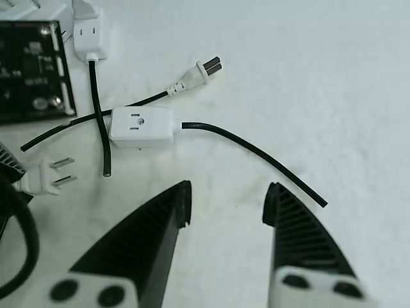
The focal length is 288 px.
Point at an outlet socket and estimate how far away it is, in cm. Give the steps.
Position in the image: (142, 126)
Edges: (110, 126), (173, 126)
Size in the image = 173 - 110 = 63 px
Physical size ~ 4.8 cm
Distance from the camera = focal length * physical size / size in the image = 288 * 4.8 / 63 = 21.9 cm
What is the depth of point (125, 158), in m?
0.233
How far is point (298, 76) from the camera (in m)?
0.256
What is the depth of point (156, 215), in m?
0.111
